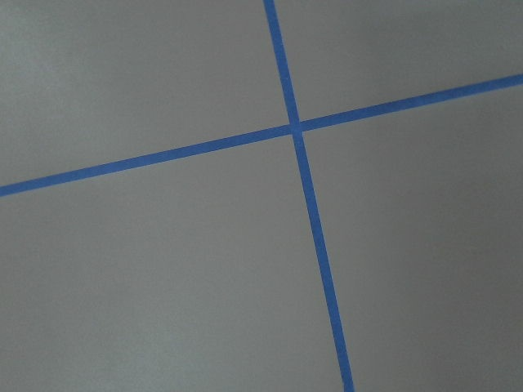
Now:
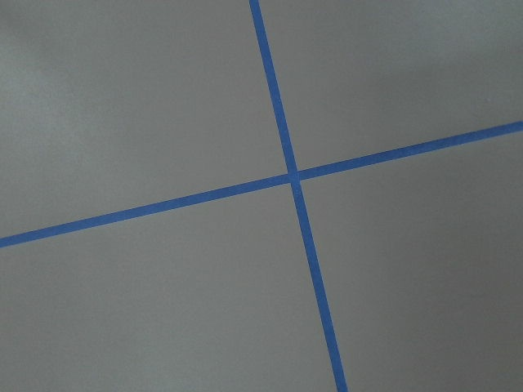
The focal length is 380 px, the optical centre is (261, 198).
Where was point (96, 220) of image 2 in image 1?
[86, 172]
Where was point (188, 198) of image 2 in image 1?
[183, 150]
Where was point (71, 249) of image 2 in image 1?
[61, 202]
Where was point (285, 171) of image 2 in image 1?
[287, 122]
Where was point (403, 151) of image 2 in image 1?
[411, 101]
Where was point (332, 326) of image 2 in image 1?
[332, 281]
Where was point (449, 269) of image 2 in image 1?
[453, 224]
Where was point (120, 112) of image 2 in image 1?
[109, 55]
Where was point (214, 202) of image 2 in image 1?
[211, 153]
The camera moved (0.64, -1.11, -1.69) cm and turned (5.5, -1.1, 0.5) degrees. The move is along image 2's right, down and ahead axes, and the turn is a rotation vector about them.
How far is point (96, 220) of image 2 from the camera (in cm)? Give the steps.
Same point in image 1: (86, 172)
Lens distortion: small
Corrected for the turn = (86, 172) rotated by (-5.5, 1.1, -0.5) degrees = (95, 210)
Parallax in y = 210 - 220 = -10 px
Pixels from centre = 210 - 198 = 12 px
Depth = (focal length * move down - pixels from centre * move ahead) / parallax = (380 * (-1.11) - 12 * (-1.69)) / (-10) = (-421.8 - (-20.28)) / (-10) = -401.52 / (-10) = 40.2 cm
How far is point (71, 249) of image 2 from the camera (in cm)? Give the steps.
Same point in image 1: (61, 202)
Lens distortion: small
Corrected for the turn = (61, 202) rotated by (-5.5, 1.1, -0.5) degrees = (69, 240)
Parallax in y = 240 - 249 = -9 px, too small to triangulate
Estimated depth ≈ 39.3 cm
